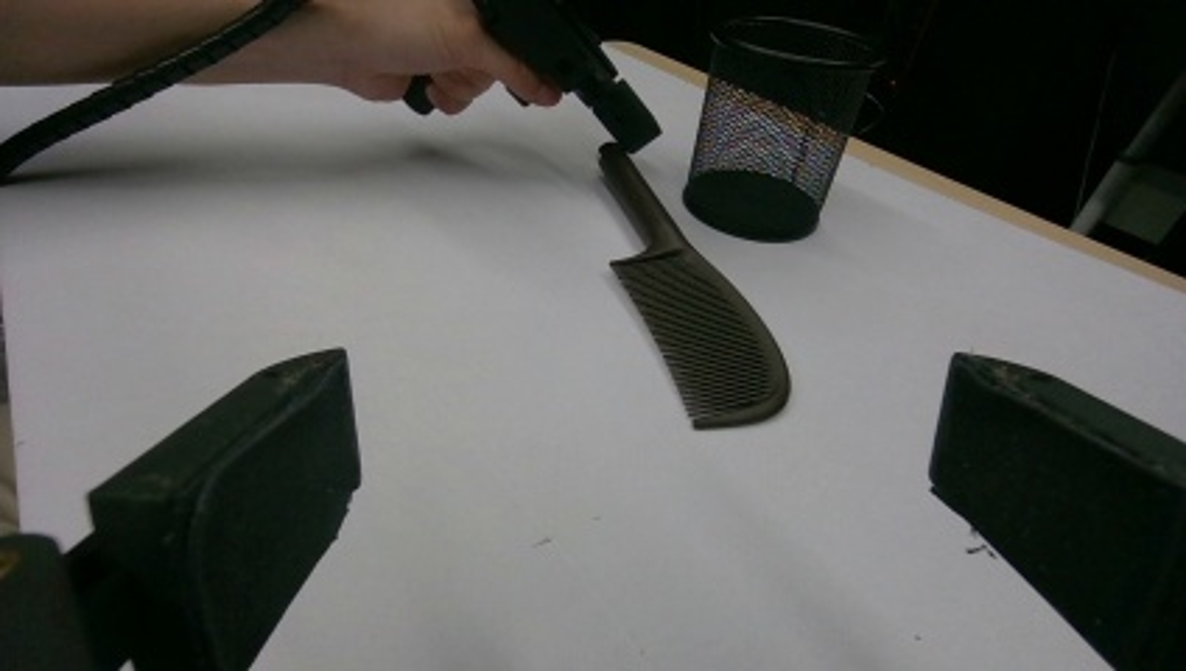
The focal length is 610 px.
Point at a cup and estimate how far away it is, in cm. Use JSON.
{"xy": [792, 65], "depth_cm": 28.2}
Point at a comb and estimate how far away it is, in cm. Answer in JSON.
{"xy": [717, 348], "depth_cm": 25.4}
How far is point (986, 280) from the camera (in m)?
0.332
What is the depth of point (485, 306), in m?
0.273
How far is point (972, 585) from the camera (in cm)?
18.7
